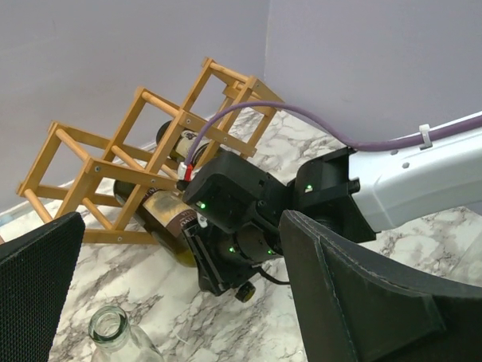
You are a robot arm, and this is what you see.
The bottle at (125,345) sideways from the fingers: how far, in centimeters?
left by 4.9 centimeters
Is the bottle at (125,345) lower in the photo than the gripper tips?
yes
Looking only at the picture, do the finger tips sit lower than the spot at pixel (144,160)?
yes
